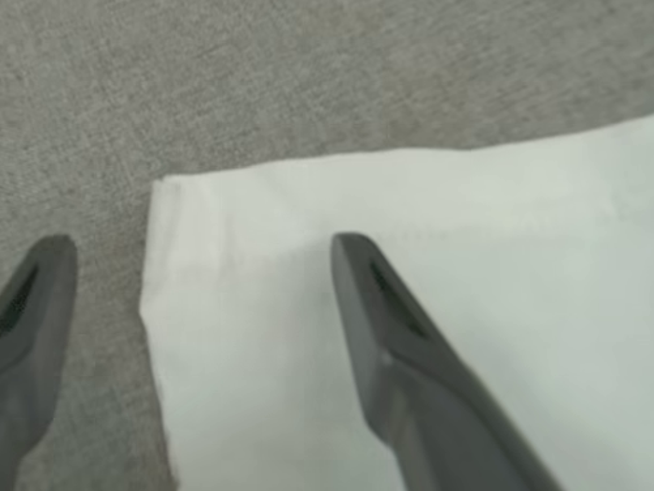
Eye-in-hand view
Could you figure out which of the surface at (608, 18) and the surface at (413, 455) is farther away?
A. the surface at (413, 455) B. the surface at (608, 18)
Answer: B. the surface at (608, 18)
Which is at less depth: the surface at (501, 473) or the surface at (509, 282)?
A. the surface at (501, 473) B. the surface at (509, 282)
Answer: A. the surface at (501, 473)
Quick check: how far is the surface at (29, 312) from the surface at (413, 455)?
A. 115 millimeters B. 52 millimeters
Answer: B. 52 millimeters
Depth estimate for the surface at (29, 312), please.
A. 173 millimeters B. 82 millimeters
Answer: B. 82 millimeters
